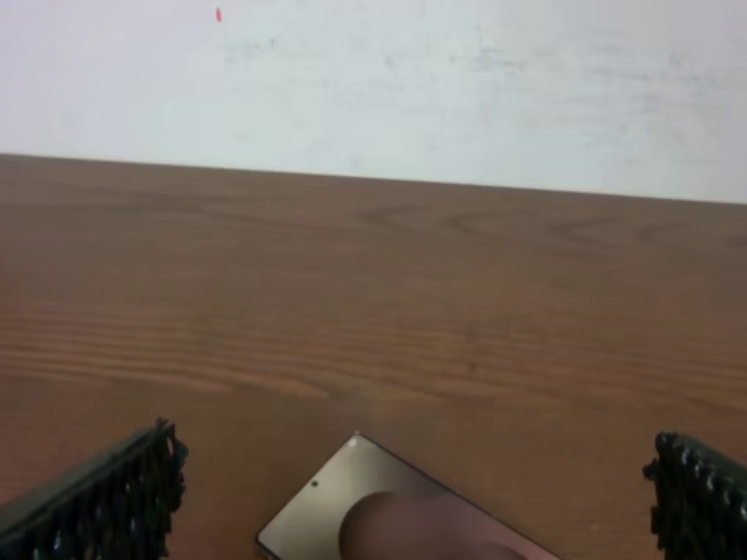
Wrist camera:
Q1. Could you tell me how far to the left or right the phone at pixel [372, 512] is from the fingers (mm)? A rough figure will do. Say it as you would aloud.
A1. Left twenty-seven millimetres.

Q2. Need the vertical delta between the gripper's pointing axis and the phone at pixel [372, 512] in tool coordinates. (in mm) A rough figure will do. Say it as you would aloud.
A2. Down one hundred forty millimetres.

Q3. Looking at this photo, what's the depth of the phone at pixel [372, 512] (mm)? A rough figure will do. Say it as you would aloud.
A3. Two hundred forty-eight millimetres.

